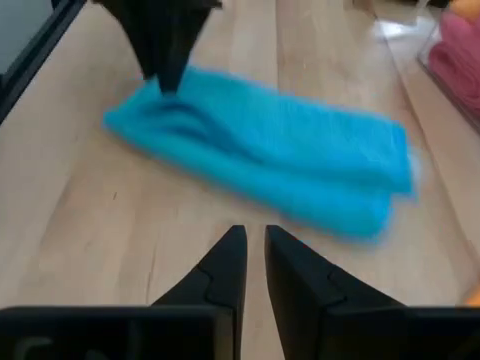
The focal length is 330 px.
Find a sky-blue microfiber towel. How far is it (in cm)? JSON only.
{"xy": [312, 156], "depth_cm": 22.0}
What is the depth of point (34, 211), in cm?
18.5
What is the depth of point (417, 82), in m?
0.344
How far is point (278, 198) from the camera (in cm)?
20.8
